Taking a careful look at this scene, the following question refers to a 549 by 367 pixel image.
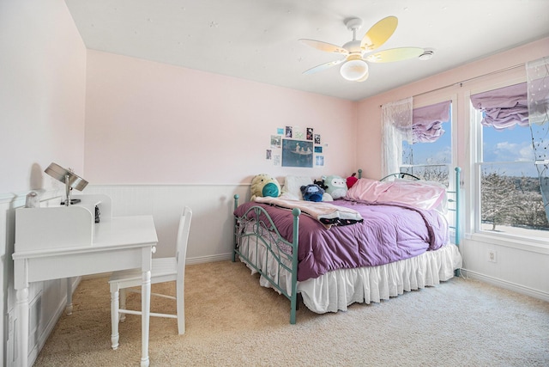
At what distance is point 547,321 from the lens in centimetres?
193

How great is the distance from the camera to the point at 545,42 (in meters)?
2.30

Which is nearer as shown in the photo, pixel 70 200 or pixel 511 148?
pixel 70 200

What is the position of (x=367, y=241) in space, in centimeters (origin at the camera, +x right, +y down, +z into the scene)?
(77, 48, 209)

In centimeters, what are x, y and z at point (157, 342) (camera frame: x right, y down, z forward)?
(-75, 102, 162)

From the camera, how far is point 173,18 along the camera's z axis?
2.12 m

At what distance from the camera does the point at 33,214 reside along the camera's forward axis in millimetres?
1202

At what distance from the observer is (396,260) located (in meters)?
2.25

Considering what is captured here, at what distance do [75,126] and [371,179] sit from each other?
3.74m

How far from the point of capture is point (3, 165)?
46.6 inches

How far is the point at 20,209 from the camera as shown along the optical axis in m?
1.19

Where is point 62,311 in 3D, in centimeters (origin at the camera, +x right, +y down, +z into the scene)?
(-162, 98, 193)

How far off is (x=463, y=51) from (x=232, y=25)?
2322mm

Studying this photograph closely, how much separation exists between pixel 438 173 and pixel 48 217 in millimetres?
3735

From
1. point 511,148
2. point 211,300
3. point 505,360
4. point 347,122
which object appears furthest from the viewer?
point 347,122

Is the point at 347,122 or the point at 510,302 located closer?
the point at 510,302

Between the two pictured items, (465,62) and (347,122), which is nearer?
(465,62)

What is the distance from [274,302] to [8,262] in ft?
5.67

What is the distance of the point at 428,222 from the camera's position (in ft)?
8.30

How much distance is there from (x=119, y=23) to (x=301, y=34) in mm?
1601

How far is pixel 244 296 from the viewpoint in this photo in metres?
2.29

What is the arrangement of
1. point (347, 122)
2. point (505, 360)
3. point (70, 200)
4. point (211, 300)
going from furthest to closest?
point (347, 122), point (211, 300), point (70, 200), point (505, 360)

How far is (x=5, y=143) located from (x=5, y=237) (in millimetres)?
451
